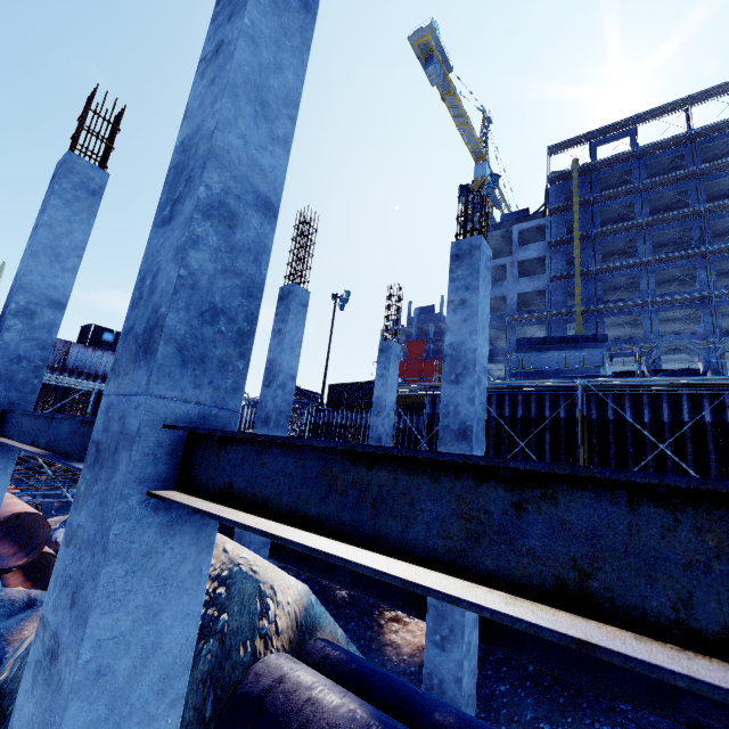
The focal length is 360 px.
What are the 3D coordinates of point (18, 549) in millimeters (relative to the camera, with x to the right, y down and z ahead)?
(-8795, 4709, 9273)

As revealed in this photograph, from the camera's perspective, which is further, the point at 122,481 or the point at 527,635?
the point at 527,635

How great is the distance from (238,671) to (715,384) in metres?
14.1

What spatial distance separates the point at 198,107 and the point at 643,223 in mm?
43175

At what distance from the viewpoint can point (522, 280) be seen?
4056cm

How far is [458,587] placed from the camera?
1.00 meters

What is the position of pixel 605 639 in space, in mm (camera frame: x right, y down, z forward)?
(516, 590, 781)

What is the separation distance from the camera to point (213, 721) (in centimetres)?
354

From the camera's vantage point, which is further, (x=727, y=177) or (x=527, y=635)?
(x=727, y=177)

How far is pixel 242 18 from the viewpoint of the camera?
2.63 meters

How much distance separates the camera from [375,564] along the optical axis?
44.3 inches

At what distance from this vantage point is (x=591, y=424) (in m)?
13.0

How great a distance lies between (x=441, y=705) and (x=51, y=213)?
8.13 metres

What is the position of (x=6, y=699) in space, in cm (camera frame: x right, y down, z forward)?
(-385, 360, 391)

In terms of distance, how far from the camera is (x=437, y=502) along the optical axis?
3.85ft

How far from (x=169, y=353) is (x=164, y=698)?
1877 millimetres

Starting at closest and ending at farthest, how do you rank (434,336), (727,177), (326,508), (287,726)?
1. (326,508)
2. (287,726)
3. (727,177)
4. (434,336)

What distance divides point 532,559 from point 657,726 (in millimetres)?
8012

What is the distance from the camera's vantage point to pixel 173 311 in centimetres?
212

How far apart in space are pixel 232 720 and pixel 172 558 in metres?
1.82

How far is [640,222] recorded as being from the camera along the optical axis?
34.1 metres

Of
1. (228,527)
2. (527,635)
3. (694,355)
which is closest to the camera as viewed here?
(527,635)

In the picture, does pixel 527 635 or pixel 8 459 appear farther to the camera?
pixel 527 635
